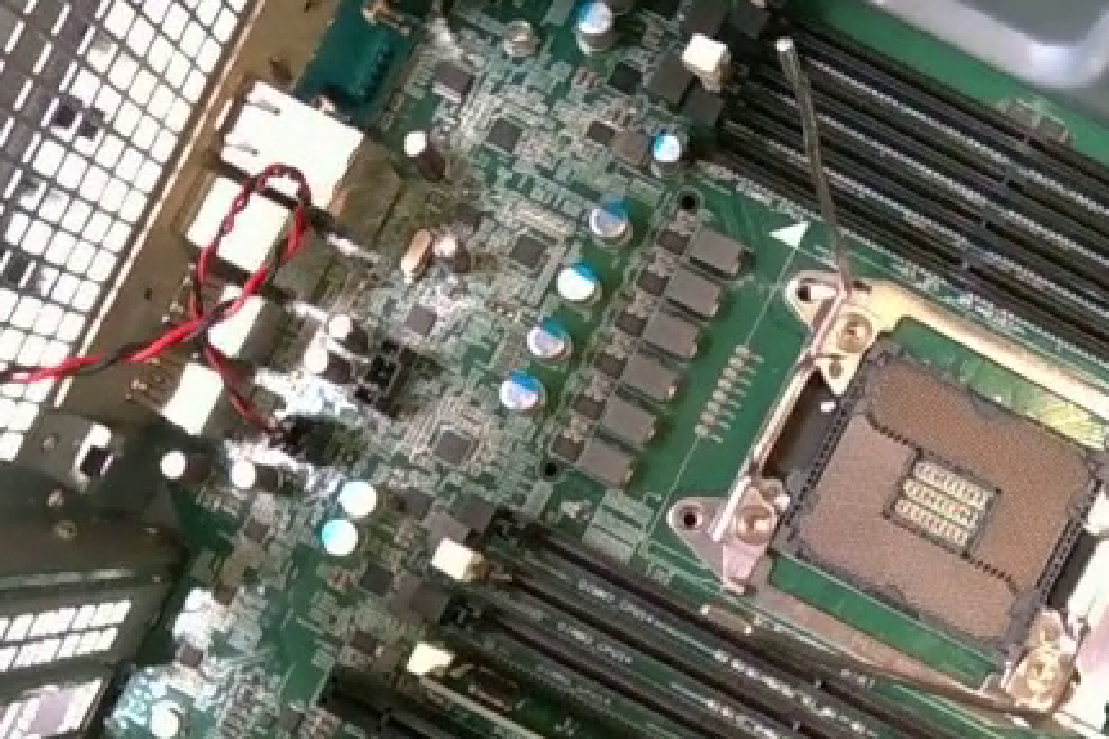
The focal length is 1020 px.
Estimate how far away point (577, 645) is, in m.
0.223
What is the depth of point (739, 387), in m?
0.223
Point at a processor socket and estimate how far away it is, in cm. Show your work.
Position in the image: (943, 500)
Edge pixels: (827, 442), (1064, 561)
Apparent span = √((1064 - 827)² + (561 - 442)²) = 265 px
Actual span ≈ 5.8 cm
Distance = focal length · actual span / apparent span = 1020 · 5.8 / 265 = 22.3 cm
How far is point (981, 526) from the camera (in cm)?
22.1
